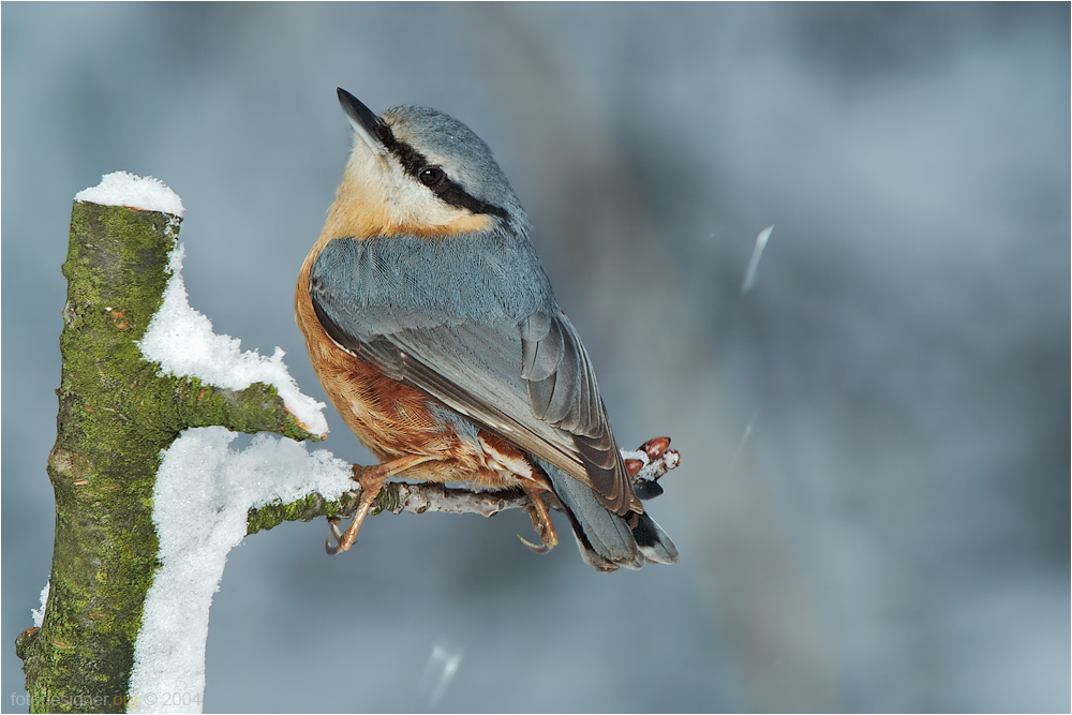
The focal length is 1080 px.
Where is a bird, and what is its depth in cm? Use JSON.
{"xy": [458, 341], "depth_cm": 25.7}
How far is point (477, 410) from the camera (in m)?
0.25
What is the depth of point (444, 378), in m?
0.25
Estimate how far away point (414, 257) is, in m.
0.27
